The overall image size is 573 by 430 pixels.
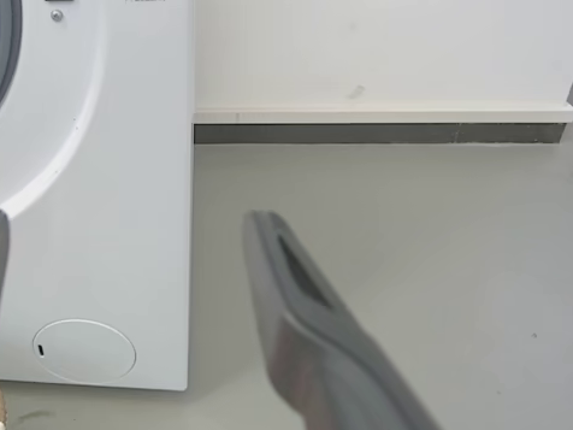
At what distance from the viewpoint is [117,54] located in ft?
1.36

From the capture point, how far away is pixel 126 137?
45.9 cm

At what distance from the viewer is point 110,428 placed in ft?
2.14

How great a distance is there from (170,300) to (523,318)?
51.1 centimetres

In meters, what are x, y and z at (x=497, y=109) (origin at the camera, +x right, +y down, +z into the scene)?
(0.363, -0.191, 1.189)

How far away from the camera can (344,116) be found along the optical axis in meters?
1.15

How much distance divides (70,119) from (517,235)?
766 mm

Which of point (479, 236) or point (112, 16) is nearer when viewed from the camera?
point (112, 16)

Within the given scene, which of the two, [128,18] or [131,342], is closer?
[128,18]

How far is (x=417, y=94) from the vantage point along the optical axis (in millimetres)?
1154

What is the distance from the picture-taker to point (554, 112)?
1.21 m

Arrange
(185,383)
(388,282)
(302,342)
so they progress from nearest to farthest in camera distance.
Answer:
(302,342)
(185,383)
(388,282)

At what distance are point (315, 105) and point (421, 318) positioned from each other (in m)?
0.45

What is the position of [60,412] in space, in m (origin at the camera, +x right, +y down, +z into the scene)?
(-0.255, 0.231, 0.653)

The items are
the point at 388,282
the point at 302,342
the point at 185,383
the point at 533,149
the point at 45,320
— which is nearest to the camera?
the point at 302,342

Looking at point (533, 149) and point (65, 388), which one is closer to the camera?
point (65, 388)

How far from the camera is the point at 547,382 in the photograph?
2.631 ft

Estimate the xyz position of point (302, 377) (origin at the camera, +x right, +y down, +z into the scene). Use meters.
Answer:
(0.002, 0.023, 0.090)

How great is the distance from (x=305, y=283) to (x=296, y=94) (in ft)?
3.42

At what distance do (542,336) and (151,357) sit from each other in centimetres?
50.7

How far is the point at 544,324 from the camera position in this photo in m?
0.88

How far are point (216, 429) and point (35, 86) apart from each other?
17.01 inches

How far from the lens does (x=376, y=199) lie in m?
1.06
